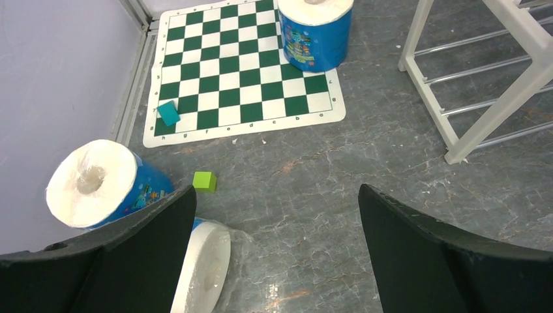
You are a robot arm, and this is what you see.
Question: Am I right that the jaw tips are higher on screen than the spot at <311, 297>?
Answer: Yes

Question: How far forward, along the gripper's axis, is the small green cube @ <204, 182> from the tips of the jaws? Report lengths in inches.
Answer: 5.7 inches

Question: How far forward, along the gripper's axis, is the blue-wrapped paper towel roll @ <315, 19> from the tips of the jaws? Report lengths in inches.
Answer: 12.5 inches

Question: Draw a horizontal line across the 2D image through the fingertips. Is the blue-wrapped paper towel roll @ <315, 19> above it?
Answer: Yes

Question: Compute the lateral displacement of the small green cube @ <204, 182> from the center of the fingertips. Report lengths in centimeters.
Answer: Left by 10.5 centimeters

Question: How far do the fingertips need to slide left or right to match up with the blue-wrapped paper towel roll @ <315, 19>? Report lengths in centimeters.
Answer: Right by 5.2 centimeters

